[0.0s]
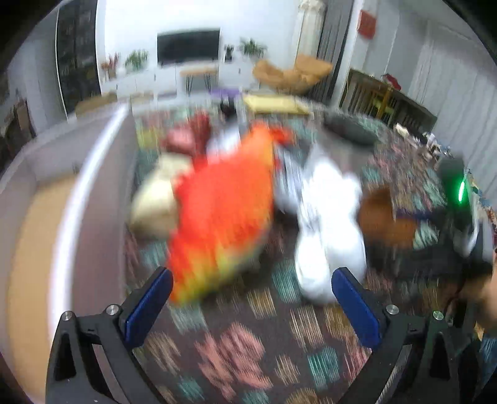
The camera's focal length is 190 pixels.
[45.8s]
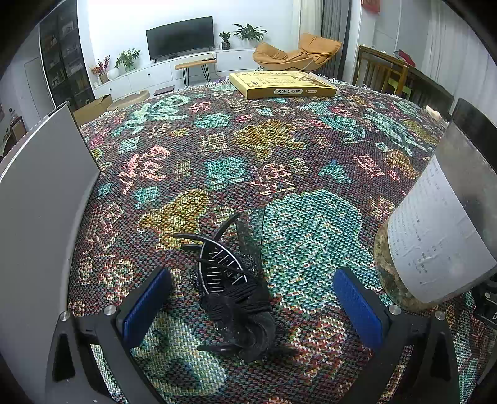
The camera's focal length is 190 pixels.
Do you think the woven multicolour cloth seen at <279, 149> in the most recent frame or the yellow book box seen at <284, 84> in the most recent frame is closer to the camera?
The woven multicolour cloth.

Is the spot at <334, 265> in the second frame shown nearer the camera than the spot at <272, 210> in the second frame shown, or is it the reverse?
The spot at <334, 265> in the second frame shown.

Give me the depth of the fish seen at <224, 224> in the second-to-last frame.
6.2 inches.

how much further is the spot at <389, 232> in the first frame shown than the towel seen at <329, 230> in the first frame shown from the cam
1.0 inches.

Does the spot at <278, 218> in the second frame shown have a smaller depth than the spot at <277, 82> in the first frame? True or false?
True.

